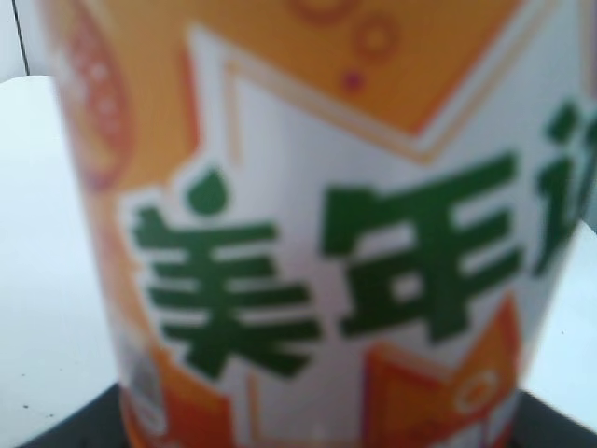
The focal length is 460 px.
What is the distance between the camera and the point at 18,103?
51.4 centimetres

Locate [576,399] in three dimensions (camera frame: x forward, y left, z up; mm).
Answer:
(205, -123, -84)

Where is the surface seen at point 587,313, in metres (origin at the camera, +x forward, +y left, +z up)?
(0.256, -0.159, -0.058)

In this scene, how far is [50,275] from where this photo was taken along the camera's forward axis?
0.259 metres

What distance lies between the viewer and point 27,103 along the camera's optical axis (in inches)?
20.37

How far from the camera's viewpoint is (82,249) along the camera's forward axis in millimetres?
283

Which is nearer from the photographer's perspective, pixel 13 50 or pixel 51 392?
pixel 51 392

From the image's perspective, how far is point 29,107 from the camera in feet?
1.650

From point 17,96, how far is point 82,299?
0.397 m

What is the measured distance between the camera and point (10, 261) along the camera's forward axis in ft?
0.879

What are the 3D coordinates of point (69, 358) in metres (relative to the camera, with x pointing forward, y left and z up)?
(0.209, 0.104, -0.068)

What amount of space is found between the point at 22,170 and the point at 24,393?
0.235 meters

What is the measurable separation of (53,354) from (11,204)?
159mm

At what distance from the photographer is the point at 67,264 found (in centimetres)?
26.8

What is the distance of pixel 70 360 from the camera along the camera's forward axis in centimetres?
20.8

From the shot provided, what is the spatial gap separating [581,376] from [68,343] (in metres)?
0.240

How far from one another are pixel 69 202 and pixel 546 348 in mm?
315

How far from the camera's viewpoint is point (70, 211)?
322 mm

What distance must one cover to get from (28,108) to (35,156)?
0.451ft
